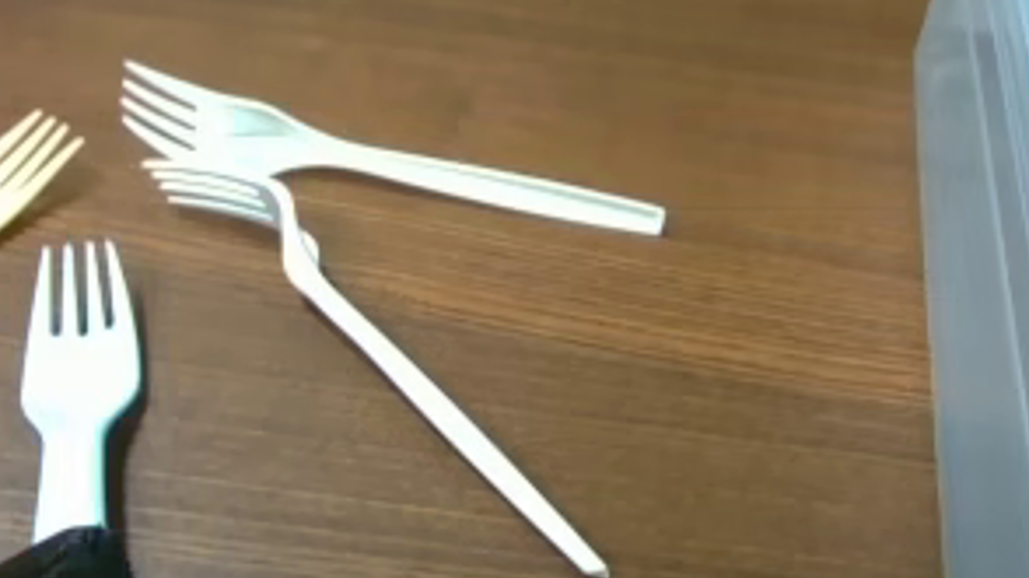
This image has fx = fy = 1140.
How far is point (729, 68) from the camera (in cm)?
41.1
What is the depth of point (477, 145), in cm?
35.9
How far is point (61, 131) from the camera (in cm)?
33.5
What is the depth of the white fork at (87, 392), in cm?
25.6
